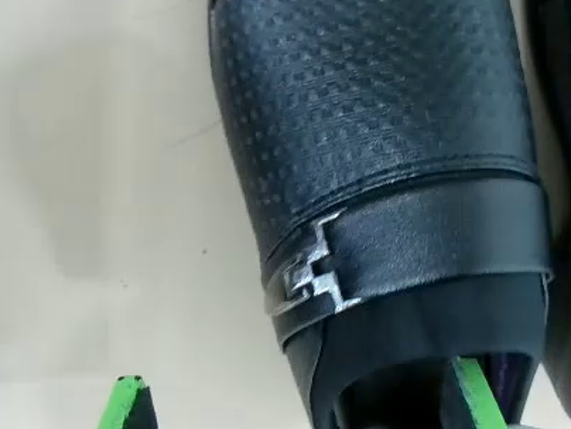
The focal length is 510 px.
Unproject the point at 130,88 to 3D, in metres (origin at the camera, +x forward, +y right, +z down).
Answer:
(0.175, -0.055, -0.046)

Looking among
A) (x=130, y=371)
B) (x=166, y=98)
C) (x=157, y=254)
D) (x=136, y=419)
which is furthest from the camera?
(x=130, y=371)

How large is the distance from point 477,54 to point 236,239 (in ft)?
0.39

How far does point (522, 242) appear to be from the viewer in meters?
0.11

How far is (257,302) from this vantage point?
8.44 inches

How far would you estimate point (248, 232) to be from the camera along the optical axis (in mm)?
201

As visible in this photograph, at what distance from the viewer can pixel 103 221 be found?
0.19 metres

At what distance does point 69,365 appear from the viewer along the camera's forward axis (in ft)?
0.72

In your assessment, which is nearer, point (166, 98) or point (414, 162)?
point (414, 162)

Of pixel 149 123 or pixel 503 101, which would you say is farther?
pixel 149 123

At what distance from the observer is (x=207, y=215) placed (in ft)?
0.65

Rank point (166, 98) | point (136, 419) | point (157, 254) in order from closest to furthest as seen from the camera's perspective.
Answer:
1. point (136, 419)
2. point (166, 98)
3. point (157, 254)

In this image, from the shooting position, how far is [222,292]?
21.1 centimetres

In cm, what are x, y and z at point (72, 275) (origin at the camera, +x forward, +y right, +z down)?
(20.2, -9.0, 2.4)

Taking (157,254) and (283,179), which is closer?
(283,179)

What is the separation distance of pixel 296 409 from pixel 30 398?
0.451 feet

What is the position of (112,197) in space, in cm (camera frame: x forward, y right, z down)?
(19.1, -6.7, -0.7)

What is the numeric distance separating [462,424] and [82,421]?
0.20m

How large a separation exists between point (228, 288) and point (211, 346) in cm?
3.2

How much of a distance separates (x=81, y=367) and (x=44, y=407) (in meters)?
0.04

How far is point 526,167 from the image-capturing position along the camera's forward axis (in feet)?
0.39

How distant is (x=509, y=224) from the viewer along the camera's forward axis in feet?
0.37

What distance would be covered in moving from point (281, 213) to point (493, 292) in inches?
2.16
